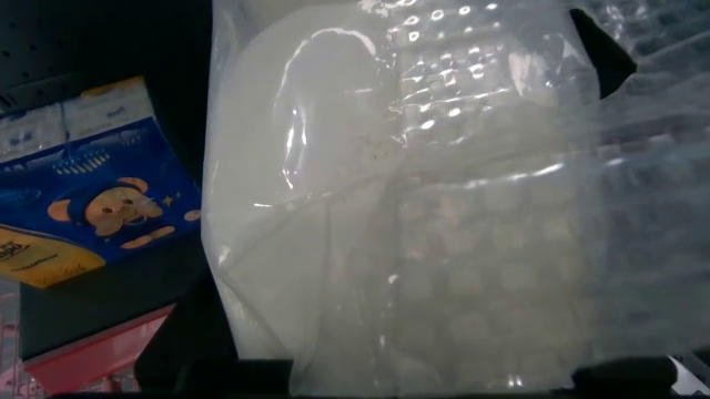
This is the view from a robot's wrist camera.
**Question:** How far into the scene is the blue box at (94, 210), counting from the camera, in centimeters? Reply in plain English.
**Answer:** Its depth is about 27.5 centimeters.

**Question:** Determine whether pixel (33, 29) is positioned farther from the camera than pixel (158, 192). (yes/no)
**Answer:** yes

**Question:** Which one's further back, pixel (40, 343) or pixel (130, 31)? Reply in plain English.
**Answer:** The farther one is pixel (130, 31).

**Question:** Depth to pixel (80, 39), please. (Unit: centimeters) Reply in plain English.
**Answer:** 40.9 centimeters, roughly.

